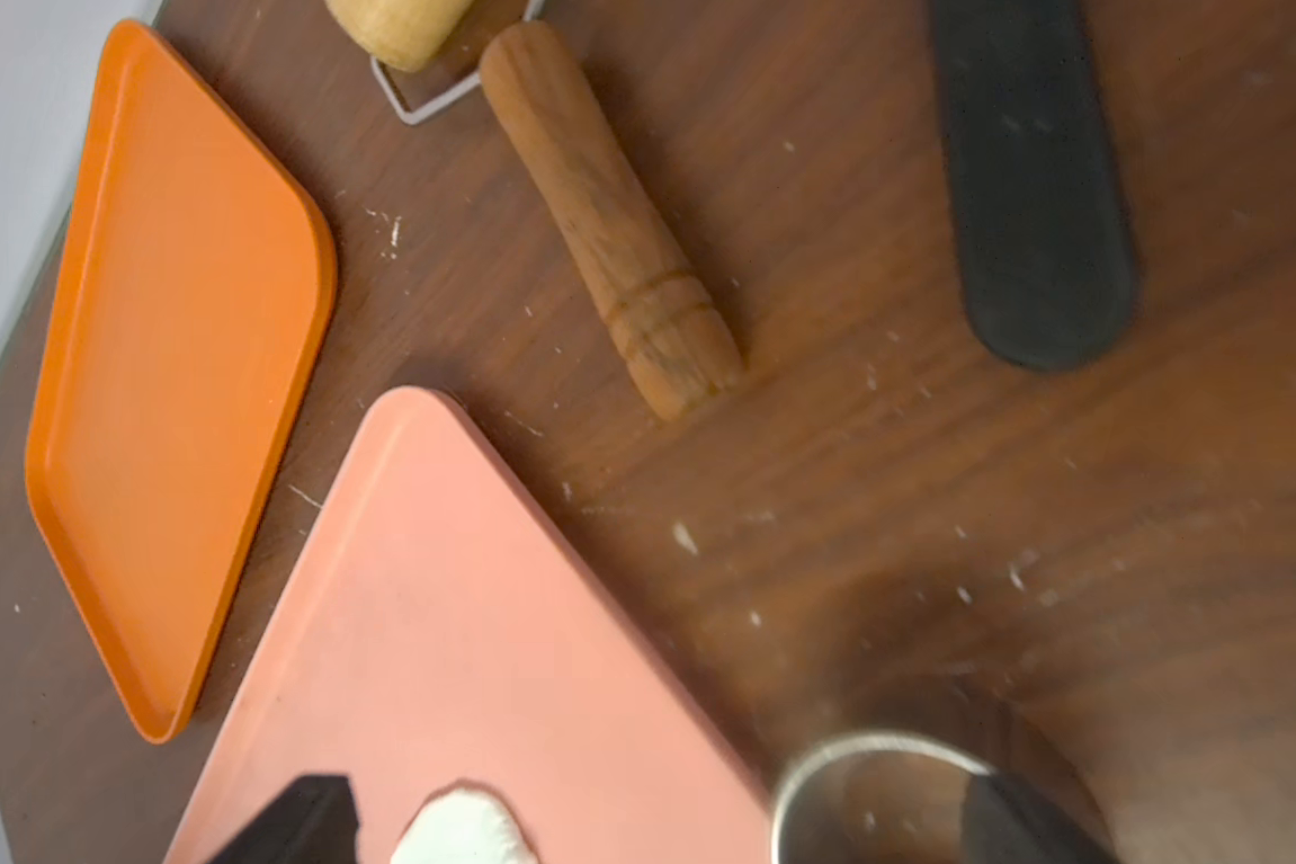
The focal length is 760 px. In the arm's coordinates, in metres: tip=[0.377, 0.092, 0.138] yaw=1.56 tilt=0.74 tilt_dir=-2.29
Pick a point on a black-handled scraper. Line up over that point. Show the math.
Black-handled scraper: pixel (1017, 56)
Spot straight below the gripper: (878, 595)
Gap right in the picture ≈ 0.032 m
Gap up in the picture ≈ 0.113 m
Picture right, in the arm's axes = (cos(yaw), sin(yaw)) = (cos(1.56), sin(1.56)) = (0.011, 1.000)
Picture up, in the arm's axes = (-sin(yaw), cos(yaw)) = (-1.000, 0.011)
Move = gap right × picture right + gap up × picture up = 0.032 × (0.011, 1.000) + 0.113 × (-1.000, 0.011) = (-0.113, 0.033) m
Goal = tip + move = (0.377, 0.092) + (-0.113, 0.033) = (0.264, 0.125) m
Length of the move = √((-0.113)² + 0.033²) = 0.118 m
Lined up already (within 0.02 m)? 0.118 ≥ 0.02, so no
